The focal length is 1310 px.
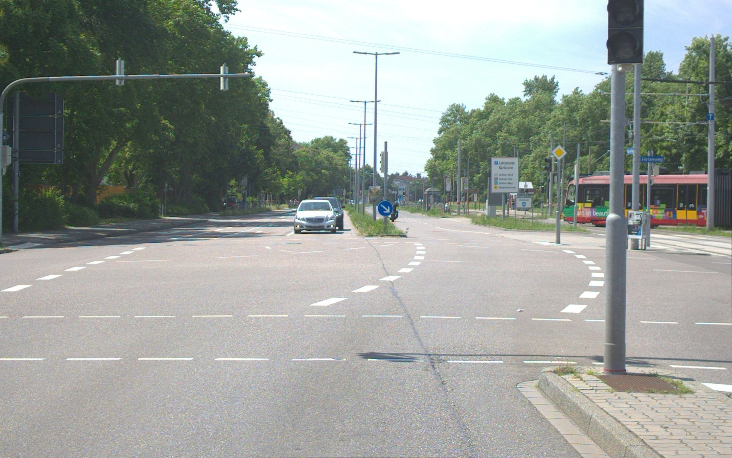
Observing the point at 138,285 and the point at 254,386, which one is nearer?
the point at 254,386

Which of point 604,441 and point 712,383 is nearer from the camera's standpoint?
point 604,441

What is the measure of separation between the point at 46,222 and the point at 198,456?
48871 millimetres

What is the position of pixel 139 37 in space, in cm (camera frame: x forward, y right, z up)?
(5240, -900, 743)

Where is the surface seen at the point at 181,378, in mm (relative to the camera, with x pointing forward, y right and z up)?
(10679, -1487, -1248)

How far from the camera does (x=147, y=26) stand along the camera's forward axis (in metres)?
52.8

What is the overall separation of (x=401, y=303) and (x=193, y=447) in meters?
10.4

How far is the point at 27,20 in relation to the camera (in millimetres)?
43892

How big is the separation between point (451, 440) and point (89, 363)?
15.2ft

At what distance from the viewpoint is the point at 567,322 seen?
1632cm

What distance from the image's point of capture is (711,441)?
25.0ft

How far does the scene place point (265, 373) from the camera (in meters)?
11.1

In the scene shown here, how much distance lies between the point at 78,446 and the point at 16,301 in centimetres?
1123

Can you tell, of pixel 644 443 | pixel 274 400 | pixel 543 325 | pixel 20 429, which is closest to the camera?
pixel 644 443

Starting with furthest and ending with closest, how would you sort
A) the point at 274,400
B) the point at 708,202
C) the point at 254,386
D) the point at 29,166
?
the point at 708,202 > the point at 29,166 > the point at 254,386 > the point at 274,400

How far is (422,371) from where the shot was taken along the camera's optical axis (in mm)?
11307

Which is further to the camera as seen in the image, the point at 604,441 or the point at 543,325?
the point at 543,325

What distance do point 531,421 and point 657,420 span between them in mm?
945

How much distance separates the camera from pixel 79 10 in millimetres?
47060

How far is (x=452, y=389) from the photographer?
10213mm

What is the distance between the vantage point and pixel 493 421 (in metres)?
8.90

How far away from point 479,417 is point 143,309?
902cm

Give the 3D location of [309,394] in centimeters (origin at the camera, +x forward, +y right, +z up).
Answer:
(990, -41, -128)
